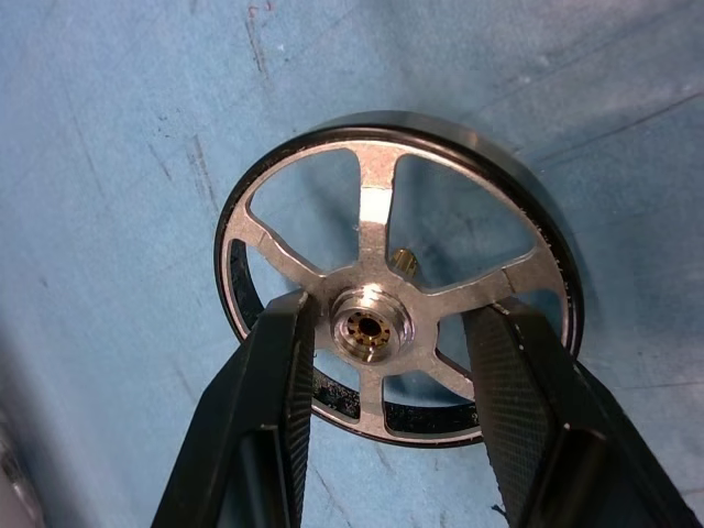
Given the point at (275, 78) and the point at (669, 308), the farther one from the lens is the point at (275, 78).
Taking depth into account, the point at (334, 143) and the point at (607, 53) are 5.5 cm apart.
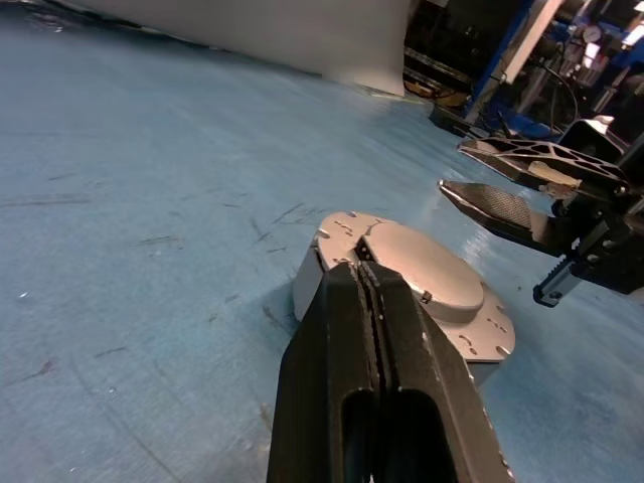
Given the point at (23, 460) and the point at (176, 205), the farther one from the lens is the point at (176, 205).
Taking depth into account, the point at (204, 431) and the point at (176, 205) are 12.9 cm apart.
